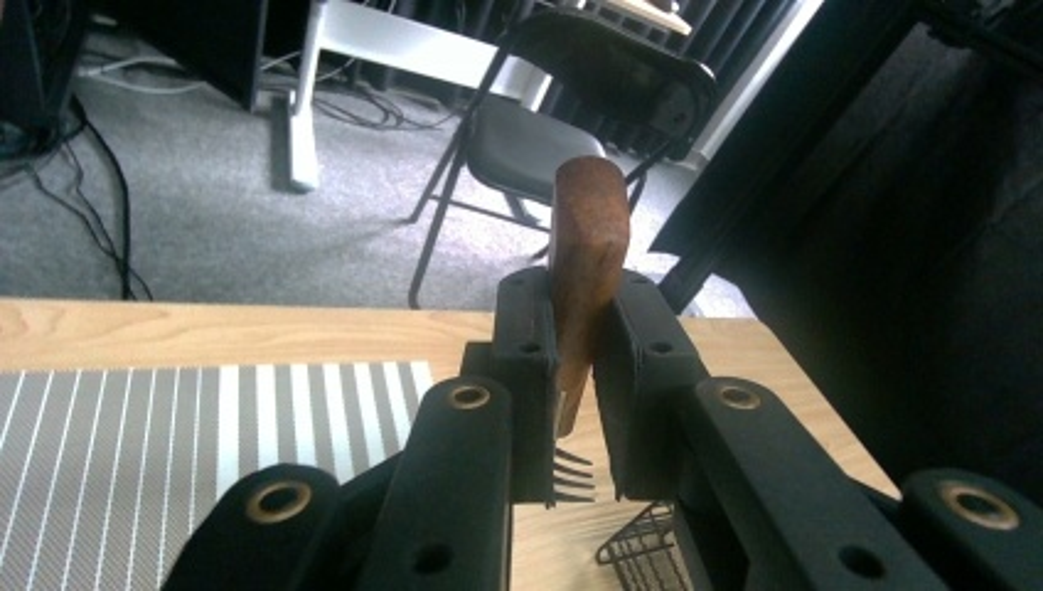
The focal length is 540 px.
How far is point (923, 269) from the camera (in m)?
1.277
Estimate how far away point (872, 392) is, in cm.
135.5
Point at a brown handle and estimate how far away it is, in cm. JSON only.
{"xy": [589, 264], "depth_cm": 8.6}
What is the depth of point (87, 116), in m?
1.328
